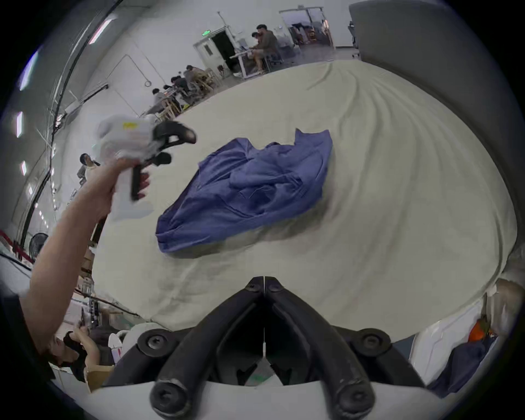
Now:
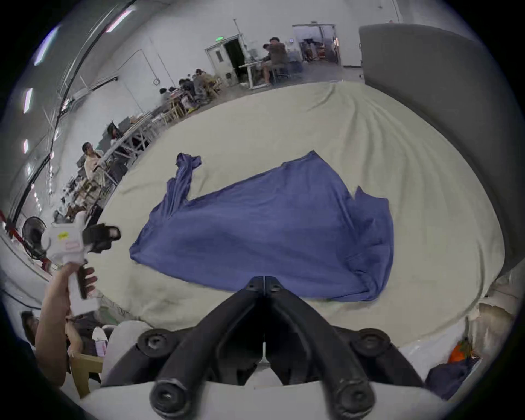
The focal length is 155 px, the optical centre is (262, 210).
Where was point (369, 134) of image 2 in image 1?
[374, 107]
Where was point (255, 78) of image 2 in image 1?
[247, 67]
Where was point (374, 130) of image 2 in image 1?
[378, 103]
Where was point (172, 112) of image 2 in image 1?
[168, 110]
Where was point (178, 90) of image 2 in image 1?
[171, 88]
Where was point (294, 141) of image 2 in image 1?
[297, 119]
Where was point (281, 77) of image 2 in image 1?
[273, 63]
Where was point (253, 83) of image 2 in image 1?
[246, 72]
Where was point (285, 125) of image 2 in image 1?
[285, 105]
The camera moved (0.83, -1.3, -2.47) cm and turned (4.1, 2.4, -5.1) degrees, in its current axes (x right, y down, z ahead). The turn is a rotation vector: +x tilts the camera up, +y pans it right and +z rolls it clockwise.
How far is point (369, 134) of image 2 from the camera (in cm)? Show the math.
Same point in image 1: (374, 107)
Lens distortion: too large to triangulate
Estimated depth: about 37.7 cm
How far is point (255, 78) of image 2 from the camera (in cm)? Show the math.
Same point in image 1: (247, 67)
Lens distortion: too large to triangulate
Estimated depth: about 325.5 cm
